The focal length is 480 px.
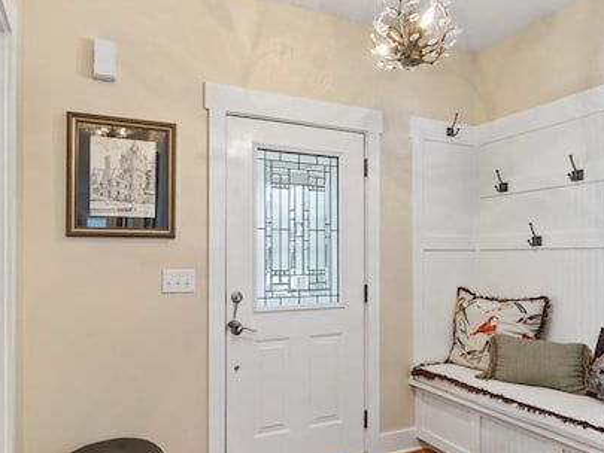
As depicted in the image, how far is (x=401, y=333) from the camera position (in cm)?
306

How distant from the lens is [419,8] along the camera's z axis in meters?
2.92

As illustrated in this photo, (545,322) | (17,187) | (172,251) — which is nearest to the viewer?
(17,187)

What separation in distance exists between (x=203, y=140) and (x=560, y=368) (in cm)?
221

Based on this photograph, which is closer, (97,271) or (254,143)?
(97,271)

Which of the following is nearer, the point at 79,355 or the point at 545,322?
the point at 79,355

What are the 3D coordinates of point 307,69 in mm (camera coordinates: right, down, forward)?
(29, -909, 2873)

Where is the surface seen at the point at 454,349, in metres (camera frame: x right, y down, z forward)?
(0.99, 0.81, 3.15)

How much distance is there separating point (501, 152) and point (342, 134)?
1.12 m

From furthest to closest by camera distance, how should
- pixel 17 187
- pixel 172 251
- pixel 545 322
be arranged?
pixel 545 322 > pixel 172 251 > pixel 17 187

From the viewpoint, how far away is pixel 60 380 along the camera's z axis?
2147 mm

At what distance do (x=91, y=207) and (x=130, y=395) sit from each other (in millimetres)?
940

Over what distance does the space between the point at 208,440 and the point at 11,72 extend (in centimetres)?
191

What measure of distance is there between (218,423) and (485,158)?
8.02 feet

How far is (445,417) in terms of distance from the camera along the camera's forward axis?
112 inches

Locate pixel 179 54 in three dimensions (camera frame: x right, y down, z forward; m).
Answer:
(-0.64, -0.88, 2.52)

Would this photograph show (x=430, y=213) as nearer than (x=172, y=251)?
No

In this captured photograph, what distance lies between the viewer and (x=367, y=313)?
2942 millimetres

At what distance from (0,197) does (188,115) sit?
1095mm

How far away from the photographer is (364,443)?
9.44 feet

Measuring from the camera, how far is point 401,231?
3108 millimetres

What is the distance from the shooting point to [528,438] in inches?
92.6

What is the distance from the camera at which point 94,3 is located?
2.35 meters
